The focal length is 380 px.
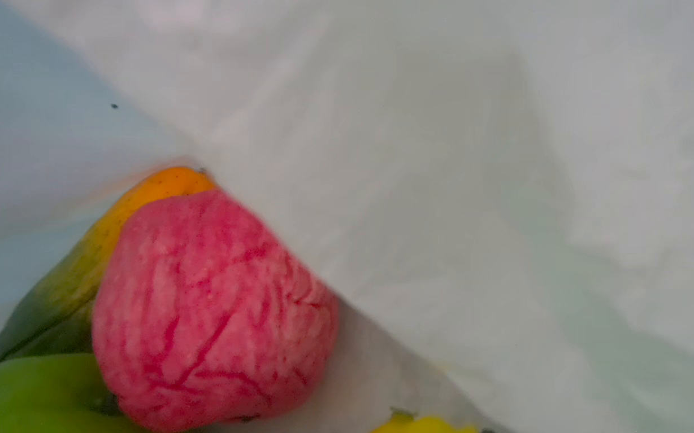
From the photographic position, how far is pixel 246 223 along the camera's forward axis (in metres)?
0.113

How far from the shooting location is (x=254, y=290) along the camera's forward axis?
106mm

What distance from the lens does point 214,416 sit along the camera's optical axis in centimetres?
10.6

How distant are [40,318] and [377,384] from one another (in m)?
0.119

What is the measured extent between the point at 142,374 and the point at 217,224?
40 millimetres

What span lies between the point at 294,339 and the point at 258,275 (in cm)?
1.9

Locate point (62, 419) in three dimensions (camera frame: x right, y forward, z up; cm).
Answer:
(-7.3, 10.9, -5.0)

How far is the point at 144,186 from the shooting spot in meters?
0.172

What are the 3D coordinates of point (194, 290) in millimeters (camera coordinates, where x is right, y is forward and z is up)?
(-39, 106, -19)

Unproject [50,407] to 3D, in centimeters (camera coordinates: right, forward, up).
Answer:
(-7.7, 11.1, -4.8)

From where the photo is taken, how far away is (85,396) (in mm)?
118

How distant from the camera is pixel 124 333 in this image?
4.19 inches

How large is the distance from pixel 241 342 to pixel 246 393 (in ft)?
0.046

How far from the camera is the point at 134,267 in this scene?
11.2 cm

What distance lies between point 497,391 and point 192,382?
0.089m

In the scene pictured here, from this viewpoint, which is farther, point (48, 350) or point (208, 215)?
point (48, 350)

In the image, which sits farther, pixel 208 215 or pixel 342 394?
pixel 342 394

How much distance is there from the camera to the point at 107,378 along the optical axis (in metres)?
0.109

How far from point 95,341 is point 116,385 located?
0.042 feet

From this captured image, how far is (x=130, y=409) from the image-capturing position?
4.26 inches
